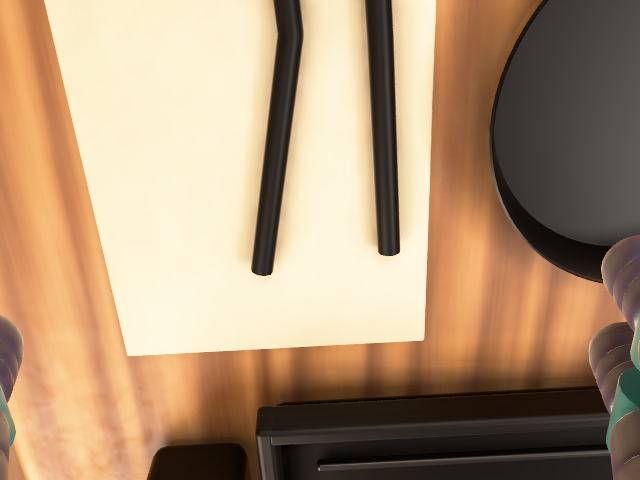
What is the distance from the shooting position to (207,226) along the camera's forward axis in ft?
1.548

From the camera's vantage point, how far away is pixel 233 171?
17.81 inches

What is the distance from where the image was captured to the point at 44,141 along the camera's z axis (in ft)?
1.453

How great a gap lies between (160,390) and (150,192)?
0.195 meters

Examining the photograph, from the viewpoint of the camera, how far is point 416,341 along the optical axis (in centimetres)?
53.0

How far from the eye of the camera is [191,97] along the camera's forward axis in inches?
16.81

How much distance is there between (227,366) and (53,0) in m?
0.319

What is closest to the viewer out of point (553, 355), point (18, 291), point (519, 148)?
point (519, 148)

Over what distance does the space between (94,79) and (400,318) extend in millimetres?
303

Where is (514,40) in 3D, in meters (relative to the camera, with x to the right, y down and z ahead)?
(0.125, -0.128, 0.387)

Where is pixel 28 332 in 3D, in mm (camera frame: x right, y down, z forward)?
(-250, 79, 517)

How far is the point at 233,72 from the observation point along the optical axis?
1.378 feet

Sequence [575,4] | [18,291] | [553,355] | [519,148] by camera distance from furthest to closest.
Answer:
[553,355] > [18,291] > [519,148] > [575,4]

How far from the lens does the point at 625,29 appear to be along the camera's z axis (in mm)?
412

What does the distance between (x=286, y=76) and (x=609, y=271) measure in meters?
0.327

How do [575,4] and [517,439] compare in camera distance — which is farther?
[517,439]

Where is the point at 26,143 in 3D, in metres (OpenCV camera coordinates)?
(-0.216, -0.071, 0.443)

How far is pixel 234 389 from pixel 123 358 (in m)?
0.102

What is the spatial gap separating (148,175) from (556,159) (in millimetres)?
306

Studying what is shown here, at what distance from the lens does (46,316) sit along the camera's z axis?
0.510m

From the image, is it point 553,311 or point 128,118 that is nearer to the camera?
point 128,118

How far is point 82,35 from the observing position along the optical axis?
407 mm

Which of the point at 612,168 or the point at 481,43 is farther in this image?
the point at 612,168
